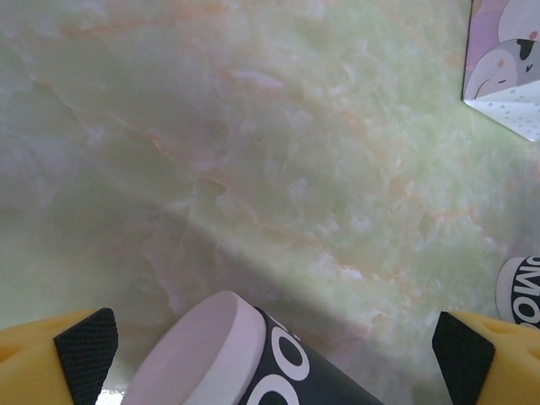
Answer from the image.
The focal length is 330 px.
TCP correction for the coffee lid near <222, 342> (centimetres; use signs: + is right and down)	[-1.6, 1.5]
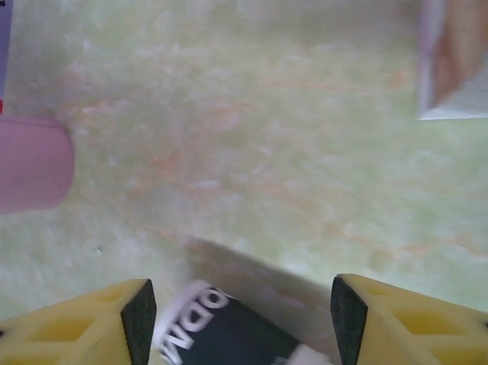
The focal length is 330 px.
TCP correction for the cup near <207, 327> (centimetres; use signs: + is right and down)	[-2.3, 12.8]
